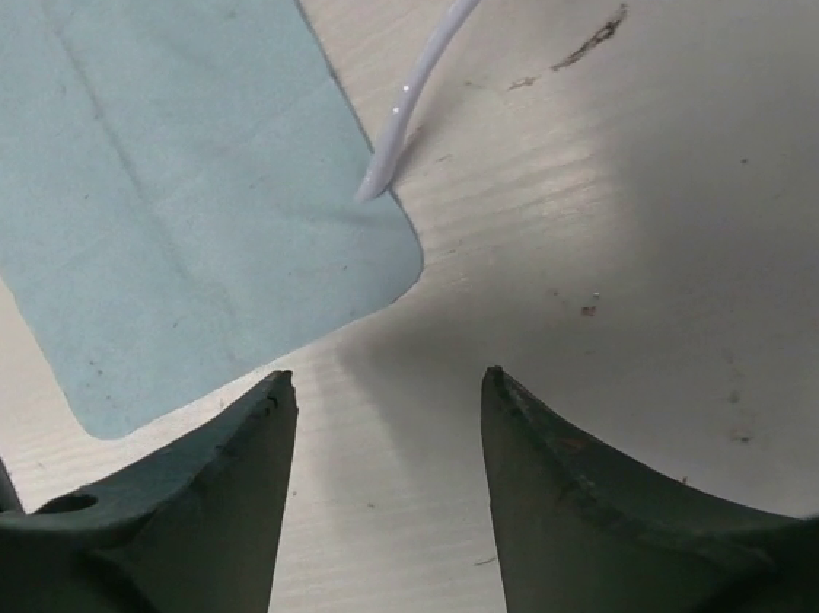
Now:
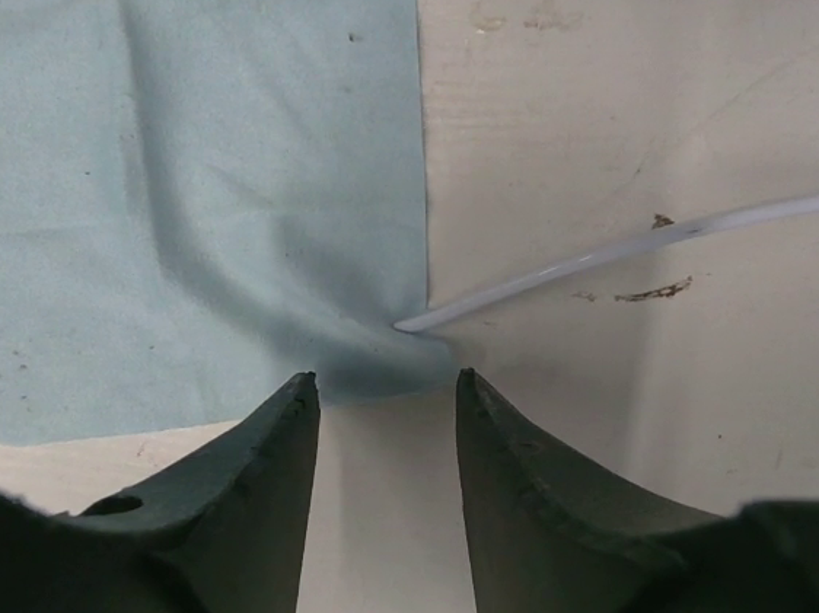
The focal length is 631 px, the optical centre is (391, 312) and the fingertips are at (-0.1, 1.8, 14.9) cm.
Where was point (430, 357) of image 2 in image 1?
[403, 231]
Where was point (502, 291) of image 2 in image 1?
[419, 115]
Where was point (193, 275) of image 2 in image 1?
[187, 245]
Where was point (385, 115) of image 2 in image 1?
[267, 17]
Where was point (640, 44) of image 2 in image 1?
out of view
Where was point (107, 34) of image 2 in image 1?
[66, 78]
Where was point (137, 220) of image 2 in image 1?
[133, 216]
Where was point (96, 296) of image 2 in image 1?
[127, 294]
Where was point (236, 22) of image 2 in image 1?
[138, 13]
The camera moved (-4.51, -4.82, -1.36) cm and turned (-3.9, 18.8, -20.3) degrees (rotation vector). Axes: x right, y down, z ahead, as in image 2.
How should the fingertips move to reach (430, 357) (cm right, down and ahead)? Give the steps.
In image 1: (403, 231)
Lens distortion: small
Without the rotation = (403, 231) rotated by (3.9, -18.8, 20.3) degrees = (231, 155)
Parallax in y = 155 - 357 = -202 px
Pixels from centre = 155 - 312 = -157 px
Depth = (focal length * move down - pixels from centre * move ahead) / parallax = (631 * (-4.82) - (-157) * (-1.36)) / (-202) = (-3041.42 - 213.52) / (-202) = -3254.94 / (-202) = 16.1 cm
Right of the camera = (x - centre x) * depth / focal length = (430 - 391) * 16.1 / 631 = 1.0 cm
Down from the camera = (y - centre y) * depth / focal length = (357 - 312) * 16.1 / 631 = 1.1 cm
Offset = (right, down, depth) - fingertips = (1.0, 1.1, 16.1) - (-0.1, 1.8, 14.9) = (1.1, -0.7, 1.2) cm
Is that point where the fingertips would close? maybe
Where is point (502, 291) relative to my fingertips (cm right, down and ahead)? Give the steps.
In image 1: (419, 115)
Lens distortion: small
Without the rotation = (419, 115) rotated by (3.9, -18.8, 20.3) degrees = (289, 48)
Parallax in y = 48 - 291 = -243 px
Pixels from centre = 48 - 312 = -264 px
Depth = (focal length * move down - pixels from centre * move ahead) / parallax = (631 * (-4.82) - (-264) * (-1.36)) / (-243) = (-3041.42 - 359.04) / (-243) = -3400.46 / (-243) = 14.0 cm
Right of the camera = (x - centre x) * depth / focal length = (502 - 391) * 14.0 / 631 = 2.5 cm
Down from the camera = (y - centre y) * depth / focal length = (291 - 312) * 14.0 / 631 = -0.5 cm
Offset = (right, down, depth) - fingertips = (2.5, -0.5, 14.0) - (-0.1, 1.8, 14.9) = (2.6, -2.3, -0.9) cm
Is that point where the fingertips would close? no
